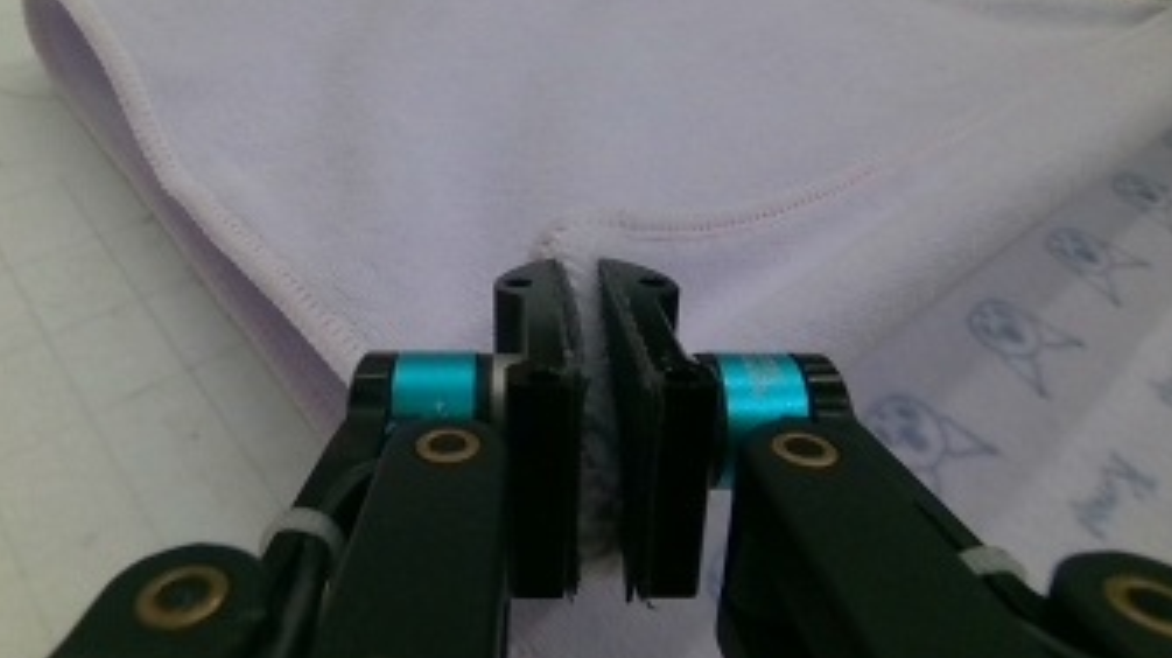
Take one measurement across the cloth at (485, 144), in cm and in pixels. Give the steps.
Real size ≈ 27.5 cm
Edges: (94, 130), (1111, 169)
Size in pixels = √((1111 − 94)² + (169 − 130)²) = 1018 px
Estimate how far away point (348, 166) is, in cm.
19.0
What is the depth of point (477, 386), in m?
0.08
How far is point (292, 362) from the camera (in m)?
0.15
